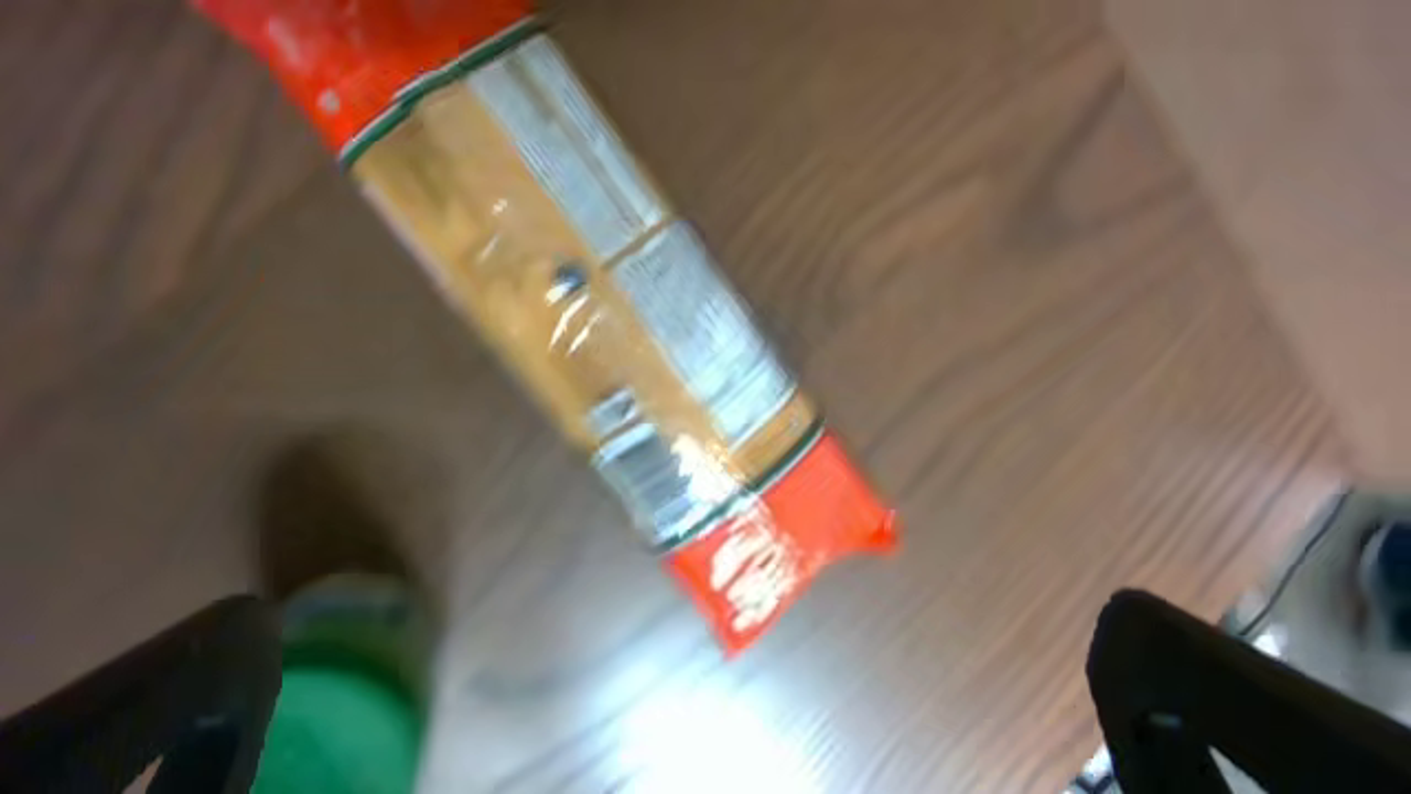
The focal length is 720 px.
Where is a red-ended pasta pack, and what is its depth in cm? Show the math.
Position in the image: (572, 309)
Edge pixels: (474, 329), (653, 182)
Size in pixels = √((653 - 474)² + (329 - 182)²) = 232 px
Real size ≈ 8.4 cm
Depth = focal length × real size / size in pixels = 720 × 8.4 / 232 = 26.1 cm
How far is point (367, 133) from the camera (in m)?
0.236
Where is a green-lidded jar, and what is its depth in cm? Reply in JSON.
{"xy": [342, 706], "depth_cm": 19.9}
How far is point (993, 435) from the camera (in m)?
0.338
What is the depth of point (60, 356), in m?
0.245
